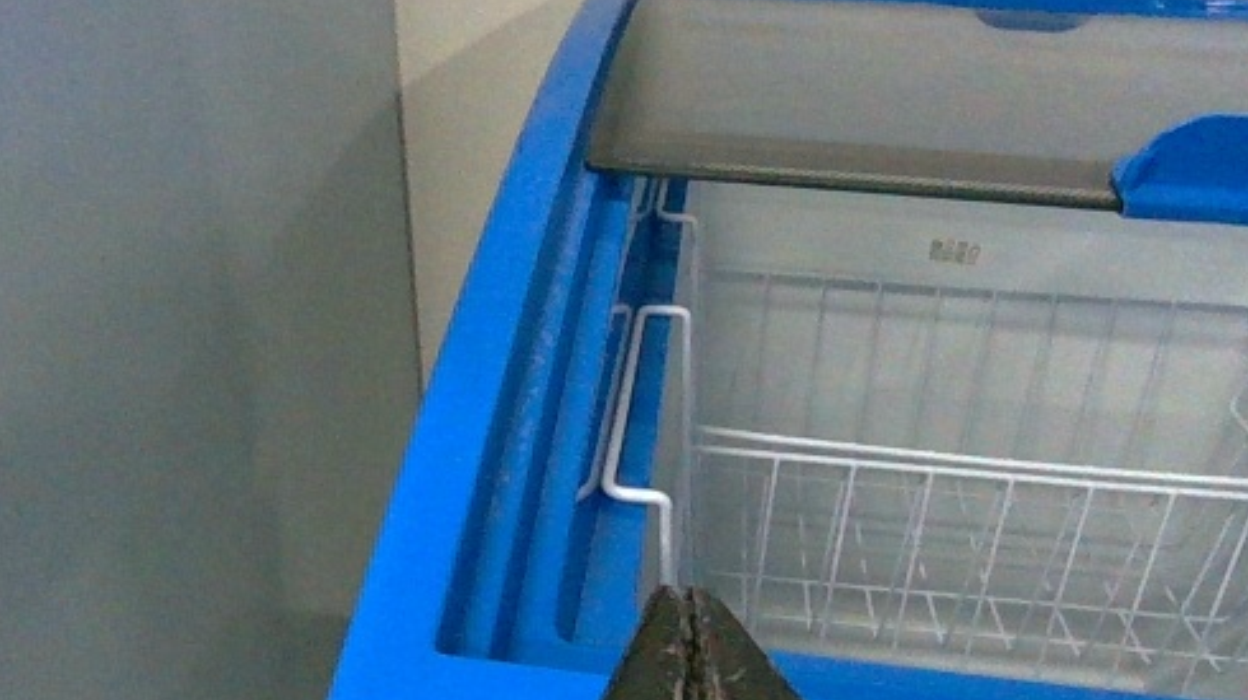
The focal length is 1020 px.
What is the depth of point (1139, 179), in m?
0.380
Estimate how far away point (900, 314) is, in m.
0.731
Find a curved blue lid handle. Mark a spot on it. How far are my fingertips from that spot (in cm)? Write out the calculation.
Where the fingertips would meet: at (676, 623), depth ≈ 10.2 cm
Curved blue lid handle: at (1226, 166), depth ≈ 37.1 cm
Forward = object depth − fingertip depth = 37.1 − 10.2 = 26.9 cm
Right of the fingertips ≈ 22.6 cm
Down from the fingertips ≈ -11.1 cm
Straight-line distance = √(forward² + right² + down²) = √(26.9² + 22.6² + (-11.1)²) = 36.8 cm
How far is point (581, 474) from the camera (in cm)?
32.1
